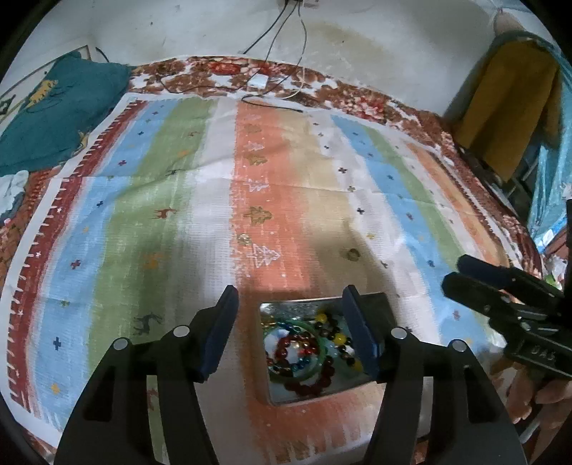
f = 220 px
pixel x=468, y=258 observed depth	148 mm
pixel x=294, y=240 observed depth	314 mm
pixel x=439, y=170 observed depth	727 mm
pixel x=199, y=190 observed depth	324 mm
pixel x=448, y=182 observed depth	675 mm
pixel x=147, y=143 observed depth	364 mm
